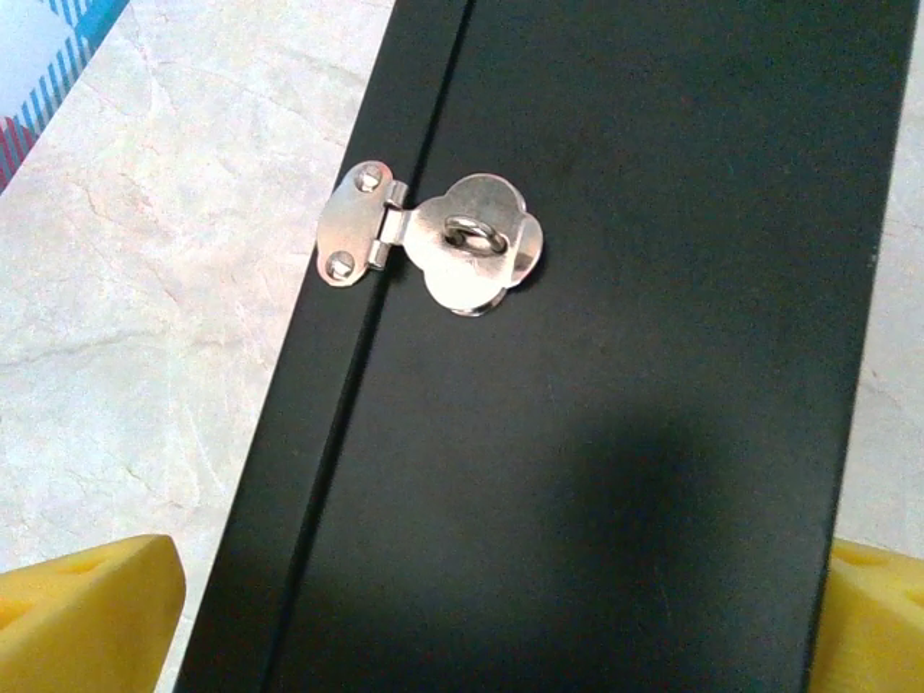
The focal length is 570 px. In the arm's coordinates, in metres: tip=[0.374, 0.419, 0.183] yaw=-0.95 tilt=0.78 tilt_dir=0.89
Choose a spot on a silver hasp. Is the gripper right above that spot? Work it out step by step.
Silver hasp: at (433, 246)
Spot straight below the gripper: (464, 562)
Error right in the picture ~ 0.000 m
Error up in the picture ~ 0.049 m
Picture right, in the arm's axes = (cos(yaw), sin(yaw)) = (cos(-0.95), sin(-0.95)) = (0.582, -0.813)
Picture up, in the arm's axes = (-sin(yaw), cos(yaw)) = (0.813, 0.582)
Move = error right * picture right + error up * picture up = 0.000 * (0.582, -0.813) + 0.049 * (0.813, 0.582) = (0.040, 0.029) m
Target = tip + move = (0.374, 0.419) + (0.040, 0.029) = (0.414, 0.448) m
Distance to move = sqrt(0.040**2 + 0.029**2) = 0.049 m
Lined up (within 0.02 m)? 0.049 >= 0.02, so no
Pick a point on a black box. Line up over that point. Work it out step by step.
Black box: at (607, 404)
Spot straight below the gripper: (464, 562)
Error right in the picture ~ 0.025 m
Error up in the picture ~ 0.023 m
Picture right, in the arm's axes = (cos(yaw), sin(yaw)) = (cos(-0.95), sin(-0.95)) = (0.582, -0.813)
Picture up, in the arm's axes = (-sin(yaw), cos(yaw)) = (0.813, 0.582)
Move = error right * picture right + error up * picture up = 0.025 * (0.582, -0.813) + 0.023 * (0.813, 0.582) = (0.033, -0.007) m
Target = tip + move = (0.374, 0.419) + (0.033, -0.007) = (0.407, 0.412) m
Distance to move = sqrt(0.033**2 + (-0.007)**2) = 0.034 m
Lined up before moving (within 0.02 m)? 0.034 >= 0.02, so no
